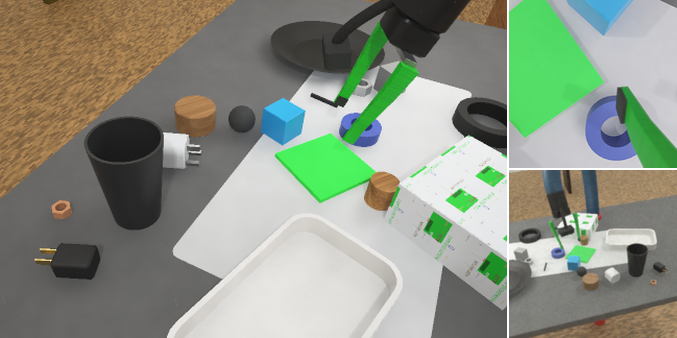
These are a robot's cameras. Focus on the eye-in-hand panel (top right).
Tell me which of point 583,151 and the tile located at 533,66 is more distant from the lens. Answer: Point 583,151 is the farther one.
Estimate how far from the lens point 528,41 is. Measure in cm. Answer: It's roughly 11.9 centimeters from the lens.
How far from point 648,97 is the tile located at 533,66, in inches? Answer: It's about 4.7 inches.
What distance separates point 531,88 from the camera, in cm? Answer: 12.6 centimeters.
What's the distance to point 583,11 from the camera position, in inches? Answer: It's about 4.1 inches away.
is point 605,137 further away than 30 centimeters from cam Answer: No
